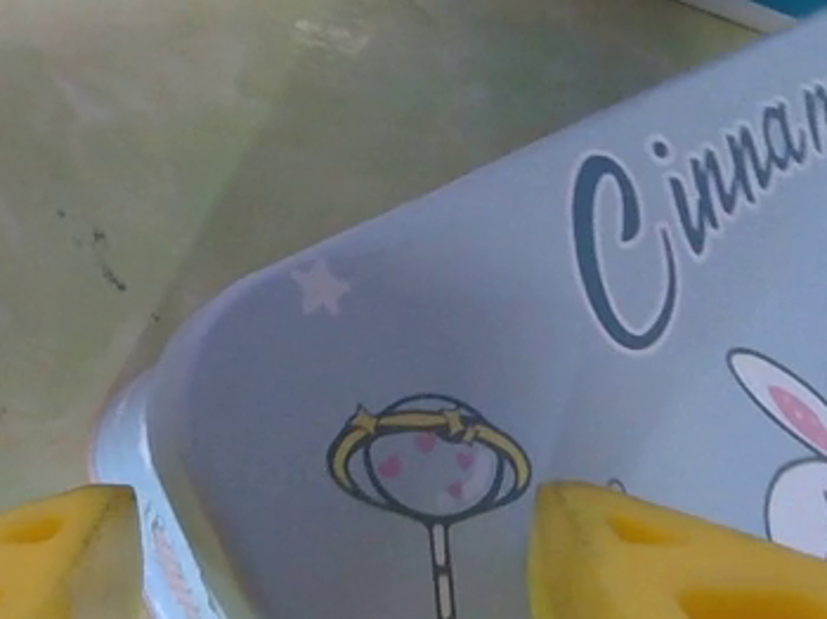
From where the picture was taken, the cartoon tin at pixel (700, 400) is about 0.105 metres away.
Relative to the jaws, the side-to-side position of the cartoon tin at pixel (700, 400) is 0.042 metres to the right.
